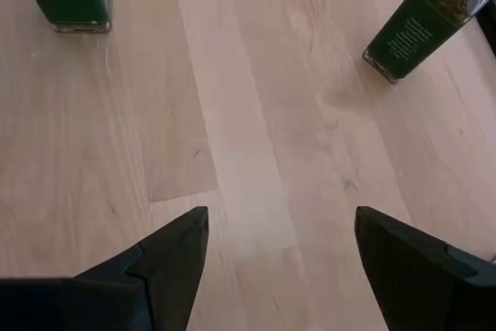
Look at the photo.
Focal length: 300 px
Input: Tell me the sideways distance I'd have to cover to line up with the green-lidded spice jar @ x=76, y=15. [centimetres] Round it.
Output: 14 cm to the left
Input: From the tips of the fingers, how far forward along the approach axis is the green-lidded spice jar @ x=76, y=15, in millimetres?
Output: about 138 mm
